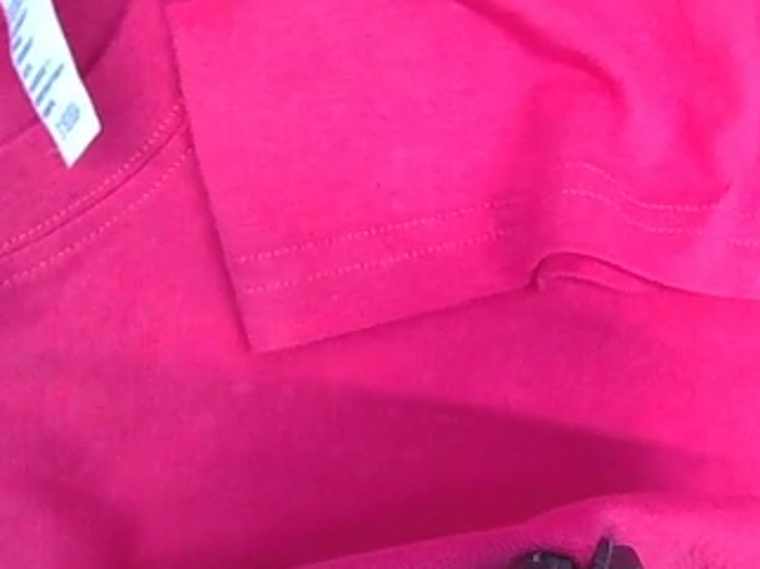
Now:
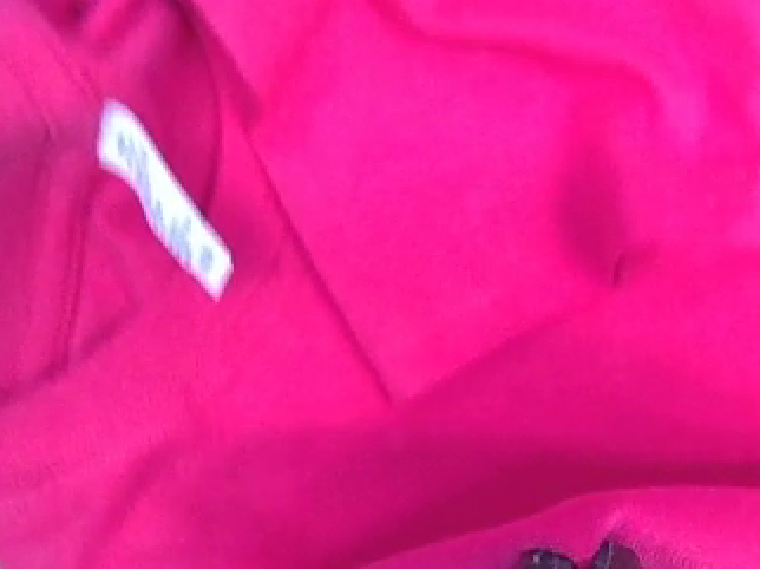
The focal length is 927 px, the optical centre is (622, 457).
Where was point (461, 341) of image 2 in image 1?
[346, 302]
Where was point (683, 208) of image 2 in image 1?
[624, 226]
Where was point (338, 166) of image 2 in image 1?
[259, 71]
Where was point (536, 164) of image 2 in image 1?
[480, 137]
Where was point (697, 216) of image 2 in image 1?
[636, 238]
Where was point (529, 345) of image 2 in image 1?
[421, 329]
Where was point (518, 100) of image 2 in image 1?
[478, 63]
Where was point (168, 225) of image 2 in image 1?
[36, 66]
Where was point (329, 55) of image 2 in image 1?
out of view
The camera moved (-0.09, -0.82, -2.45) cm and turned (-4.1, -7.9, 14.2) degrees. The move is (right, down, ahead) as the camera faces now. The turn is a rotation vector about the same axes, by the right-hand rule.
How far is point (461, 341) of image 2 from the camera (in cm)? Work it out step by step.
Same point in image 1: (346, 302)
Lens distortion: small
Corrected for the turn = (346, 302) rotated by (4.1, 7.9, -14.2) degrees = (440, 296)
Disparity in y = 296 - 341 = -45 px
Pixels from centre = 296 - 457 = -161 px
Depth = (focal length × move down - pixels from centre × move ahead) / disparity = (927 × (-0.82) - (-161) × (-2.45)) / (-45) = (-760.14 - 394.45) / (-45) = -1154.59 / (-45) = 25.7 cm
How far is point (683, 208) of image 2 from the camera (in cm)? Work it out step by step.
Same point in image 1: (624, 226)
Lens distortion: small
Corrected for the turn = (624, 226) rotated by (4.1, 7.9, -14.2) degrees = (686, 144)
Disparity in y = 144 - 208 = -64 px
Pixels from centre = 144 - 457 = -313 px
Depth = (focal length × move down - pixels from centre × move ahead) / disparity = (927 × (-0.82) - (-313) × (-2.45)) / (-64) = (-760.14 - 766.85) / (-64) = -1526.99 / (-64) = 23.9 cm
